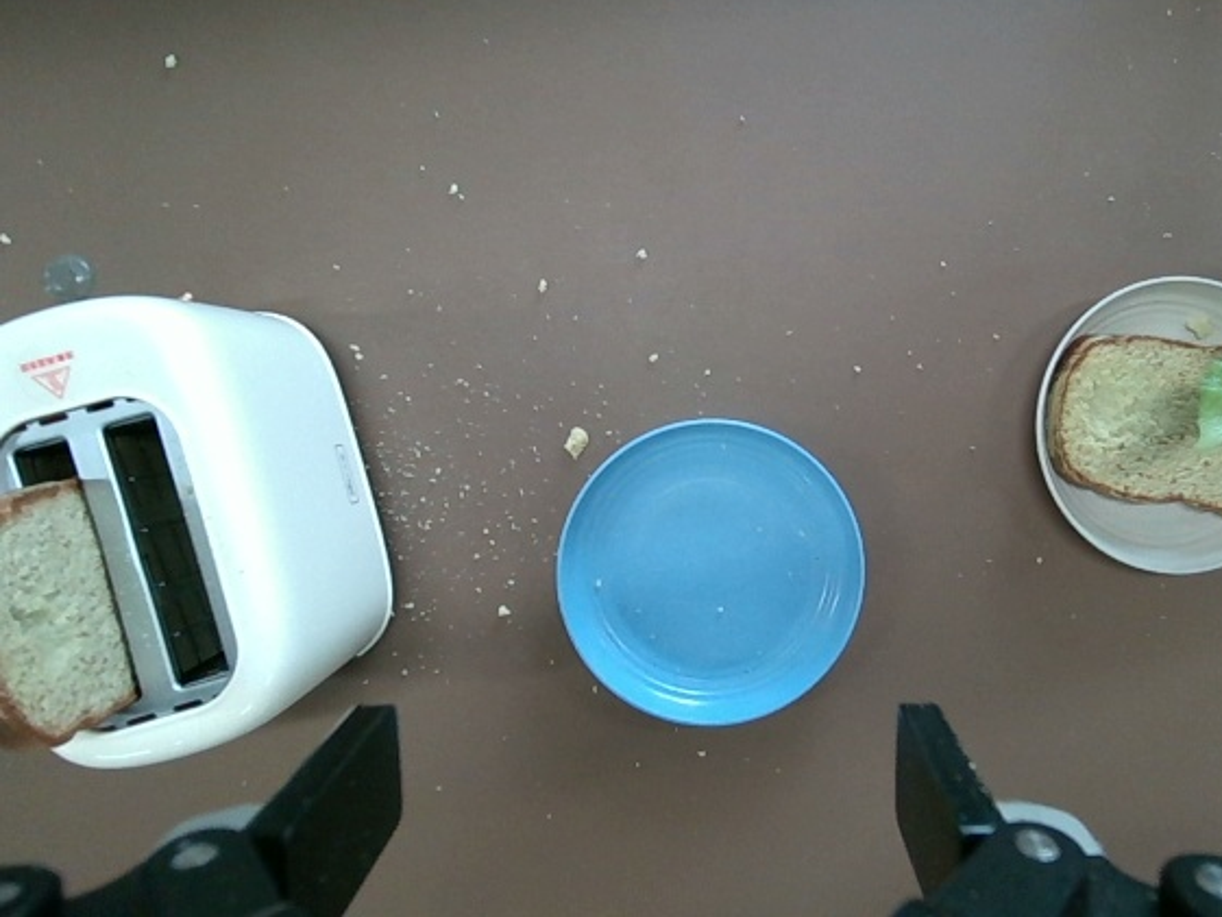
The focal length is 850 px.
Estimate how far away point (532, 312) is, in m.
0.56
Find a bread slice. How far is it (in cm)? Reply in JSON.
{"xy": [1125, 393], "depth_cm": 55.3}
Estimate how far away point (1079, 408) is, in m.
0.55
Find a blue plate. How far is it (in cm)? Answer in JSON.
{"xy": [709, 558], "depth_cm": 55.9}
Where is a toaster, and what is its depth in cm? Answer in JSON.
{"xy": [201, 425], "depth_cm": 39.2}
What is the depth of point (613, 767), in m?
0.56
